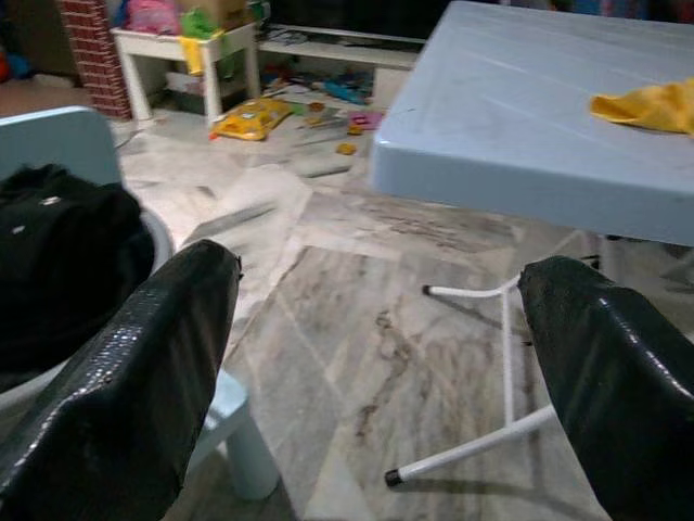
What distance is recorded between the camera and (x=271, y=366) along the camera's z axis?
103.1 centimetres

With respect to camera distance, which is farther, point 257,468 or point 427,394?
point 427,394

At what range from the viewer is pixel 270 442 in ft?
2.96

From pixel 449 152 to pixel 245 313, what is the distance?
0.91 metres

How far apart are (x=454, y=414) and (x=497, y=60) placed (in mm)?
724

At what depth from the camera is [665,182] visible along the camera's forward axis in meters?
0.30

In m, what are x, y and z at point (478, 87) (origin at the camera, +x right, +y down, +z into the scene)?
(0.136, -0.174, 0.458)

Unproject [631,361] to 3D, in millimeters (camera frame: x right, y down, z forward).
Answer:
(42, 16, 65)

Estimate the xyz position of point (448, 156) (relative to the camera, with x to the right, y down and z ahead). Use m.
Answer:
(0.074, -0.073, 0.325)

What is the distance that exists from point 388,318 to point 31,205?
892mm

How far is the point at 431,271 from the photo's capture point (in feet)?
4.33

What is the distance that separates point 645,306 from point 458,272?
4.208 ft

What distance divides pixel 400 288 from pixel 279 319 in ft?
1.16

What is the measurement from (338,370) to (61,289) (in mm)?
733

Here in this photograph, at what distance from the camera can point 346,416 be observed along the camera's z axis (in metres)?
0.95

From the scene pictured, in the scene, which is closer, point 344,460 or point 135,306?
point 135,306

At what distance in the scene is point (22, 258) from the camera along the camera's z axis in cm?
35.7

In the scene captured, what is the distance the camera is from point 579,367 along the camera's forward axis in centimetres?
7.9

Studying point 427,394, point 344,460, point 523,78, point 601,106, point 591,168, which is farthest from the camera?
point 427,394

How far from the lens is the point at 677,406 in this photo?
6.3 cm

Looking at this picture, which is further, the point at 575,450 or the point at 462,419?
the point at 462,419

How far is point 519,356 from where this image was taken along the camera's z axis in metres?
1.10

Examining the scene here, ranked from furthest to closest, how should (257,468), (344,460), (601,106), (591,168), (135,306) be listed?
(344,460) → (257,468) → (601,106) → (591,168) → (135,306)
